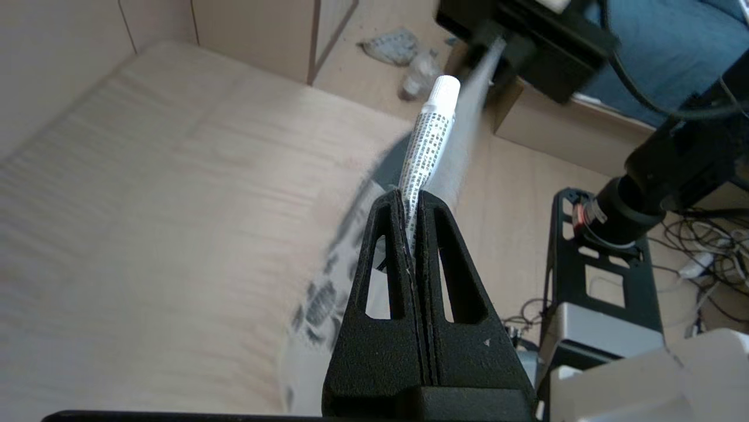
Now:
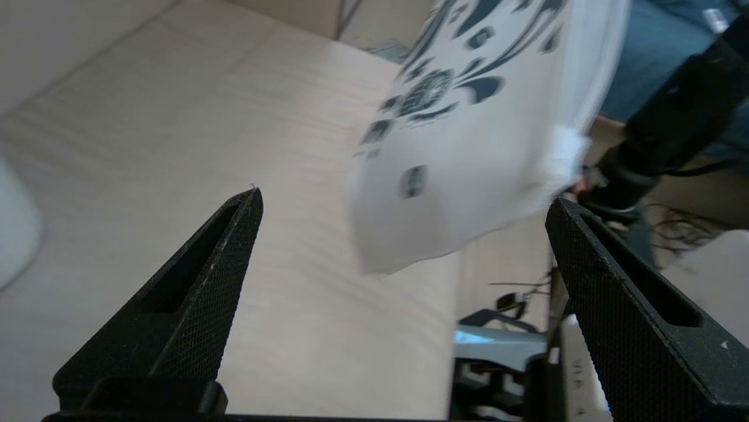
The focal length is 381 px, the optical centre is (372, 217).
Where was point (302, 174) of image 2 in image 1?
[260, 259]
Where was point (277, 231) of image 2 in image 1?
[227, 333]
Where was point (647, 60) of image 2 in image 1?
[667, 55]
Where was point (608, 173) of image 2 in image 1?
[607, 208]
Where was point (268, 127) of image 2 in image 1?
[228, 202]
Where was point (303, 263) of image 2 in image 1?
[252, 371]
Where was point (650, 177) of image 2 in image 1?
[650, 216]
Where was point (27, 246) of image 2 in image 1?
out of view
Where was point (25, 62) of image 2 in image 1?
out of view
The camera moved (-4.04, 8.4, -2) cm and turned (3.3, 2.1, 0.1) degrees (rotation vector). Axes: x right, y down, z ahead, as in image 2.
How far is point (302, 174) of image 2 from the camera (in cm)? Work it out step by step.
In image 1: (260, 259)
Lens distortion: small
With the camera's turn undone = (260, 259) rotated by (-3.3, -2.1, -0.1) degrees = (244, 282)
Parallax in y = 282 - 174 = 108 px
Pixels from centre = 282 - 217 = 65 px
Depth = (focal length × move down - pixels from centre × move ahead) / parallax = (381 × 8.4 - 65 × (-2)) / 108 = (3200.4 - (-130)) / 108 = 3330.4 / 108 = 30.8 cm
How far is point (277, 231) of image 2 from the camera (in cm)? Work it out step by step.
In image 1: (227, 333)
Lens distortion: small
With the camera's turn undone = (227, 333) rotated by (-3.3, -2.1, -0.1) degrees = (208, 360)
Parallax in y = 360 - 231 = 129 px
Pixels from centre = 360 - 217 = 143 px
Depth = (focal length × move down - pixels from centre × move ahead) / parallax = (381 × 8.4 - 143 × (-2)) / 129 = (3200.4 - (-286)) / 129 = 3486.4 / 129 = 27.0 cm
